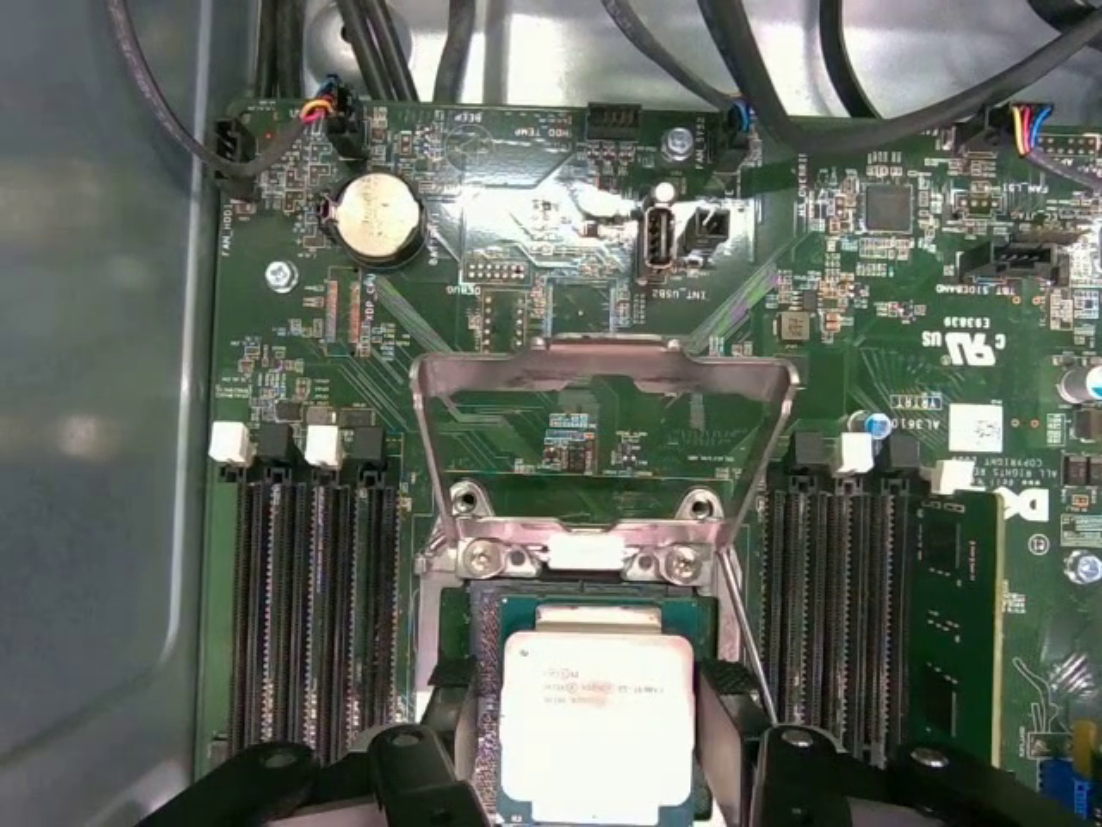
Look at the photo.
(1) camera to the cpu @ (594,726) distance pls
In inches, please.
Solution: about 5.8 in
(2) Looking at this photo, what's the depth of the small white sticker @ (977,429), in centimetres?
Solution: about 16.5 cm
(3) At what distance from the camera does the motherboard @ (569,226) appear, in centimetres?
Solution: about 16.7 cm
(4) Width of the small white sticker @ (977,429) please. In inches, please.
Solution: about 0.5 in
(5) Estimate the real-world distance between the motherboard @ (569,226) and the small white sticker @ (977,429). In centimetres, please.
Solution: about 11.2 cm
